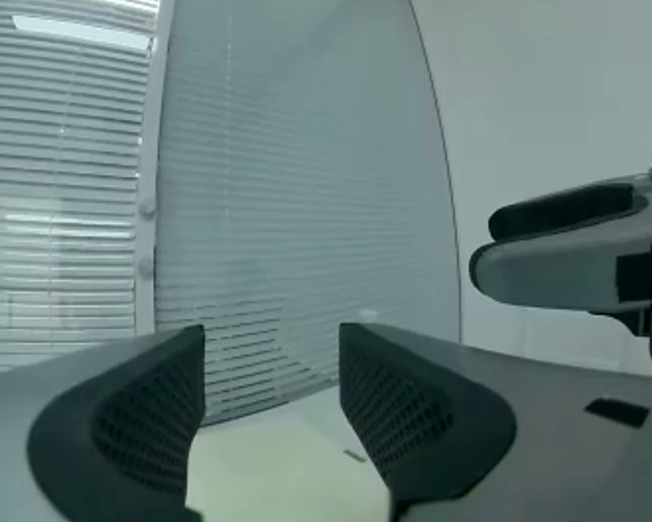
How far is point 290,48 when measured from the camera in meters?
0.674

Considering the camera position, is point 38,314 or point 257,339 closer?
point 38,314

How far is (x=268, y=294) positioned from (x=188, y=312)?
0.180m

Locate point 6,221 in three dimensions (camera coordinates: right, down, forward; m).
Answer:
(-0.515, -0.031, 0.321)

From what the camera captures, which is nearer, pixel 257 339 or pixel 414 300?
pixel 257 339

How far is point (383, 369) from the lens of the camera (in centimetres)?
8.5

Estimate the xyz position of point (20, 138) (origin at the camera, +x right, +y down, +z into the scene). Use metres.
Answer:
(-0.519, -0.179, 0.316)

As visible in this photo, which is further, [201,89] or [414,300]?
[414,300]

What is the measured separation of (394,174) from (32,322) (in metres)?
1.009

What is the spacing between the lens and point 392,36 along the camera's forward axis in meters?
1.010

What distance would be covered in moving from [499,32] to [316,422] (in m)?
1.600

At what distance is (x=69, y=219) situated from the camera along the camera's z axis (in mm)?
392

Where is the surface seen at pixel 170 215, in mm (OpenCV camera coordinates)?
(-291, -76, 506)

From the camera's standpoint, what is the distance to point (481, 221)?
3.864 feet

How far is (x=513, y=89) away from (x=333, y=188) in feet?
3.142

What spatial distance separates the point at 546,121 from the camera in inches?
38.50

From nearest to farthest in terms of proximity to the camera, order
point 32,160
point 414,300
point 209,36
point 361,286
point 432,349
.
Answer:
point 432,349 → point 32,160 → point 209,36 → point 361,286 → point 414,300

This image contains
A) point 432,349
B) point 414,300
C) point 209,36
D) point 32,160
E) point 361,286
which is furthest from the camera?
point 414,300

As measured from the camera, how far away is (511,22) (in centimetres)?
97.6

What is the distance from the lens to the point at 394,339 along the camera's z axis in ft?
0.289

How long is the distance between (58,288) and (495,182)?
1.402 metres

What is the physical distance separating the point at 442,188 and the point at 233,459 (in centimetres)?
112.7

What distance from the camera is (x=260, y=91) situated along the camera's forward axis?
2.033ft
